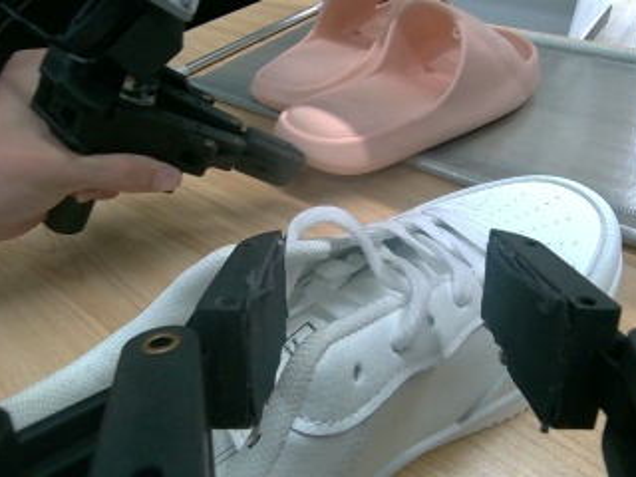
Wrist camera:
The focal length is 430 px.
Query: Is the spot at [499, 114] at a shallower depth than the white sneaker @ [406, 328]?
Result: no
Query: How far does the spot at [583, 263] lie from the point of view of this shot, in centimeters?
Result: The depth is 16.6 cm.
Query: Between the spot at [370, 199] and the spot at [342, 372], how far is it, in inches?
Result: About 8.1 in, straight-line.
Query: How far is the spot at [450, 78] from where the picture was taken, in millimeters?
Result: That's 341 mm.
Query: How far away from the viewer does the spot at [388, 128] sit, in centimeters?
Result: 29.9 cm, roughly.
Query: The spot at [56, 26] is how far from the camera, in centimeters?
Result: 20.4 cm or so.
